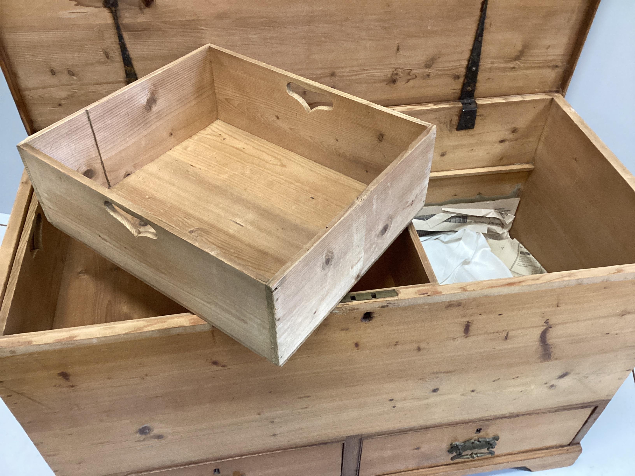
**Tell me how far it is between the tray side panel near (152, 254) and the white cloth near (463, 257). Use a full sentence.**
The tray side panel near (152, 254) and the white cloth near (463, 257) are 0.69 metres apart.

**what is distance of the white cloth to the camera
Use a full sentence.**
The distance between the lens and the white cloth is 1.49 metres.

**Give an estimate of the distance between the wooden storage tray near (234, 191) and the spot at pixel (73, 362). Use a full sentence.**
The segment joining the wooden storage tray near (234, 191) and the spot at pixel (73, 362) has a length of 0.35 metres.

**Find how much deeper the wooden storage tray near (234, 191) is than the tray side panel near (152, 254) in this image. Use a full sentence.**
In this image, the wooden storage tray near (234, 191) is behind the tray side panel near (152, 254) by roughly 0.21 metres.

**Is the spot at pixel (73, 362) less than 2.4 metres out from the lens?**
yes

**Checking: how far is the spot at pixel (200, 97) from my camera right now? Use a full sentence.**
The spot at pixel (200, 97) has a depth from the camera of 1.28 metres.

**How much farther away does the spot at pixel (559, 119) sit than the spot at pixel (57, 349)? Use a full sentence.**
The depth of the spot at pixel (559, 119) exceeds that of the spot at pixel (57, 349) by 0.42 metres.

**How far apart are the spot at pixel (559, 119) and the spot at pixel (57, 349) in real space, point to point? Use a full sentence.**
In the real scene, the spot at pixel (559, 119) and the spot at pixel (57, 349) are separated by 0.93 metres, point to point.

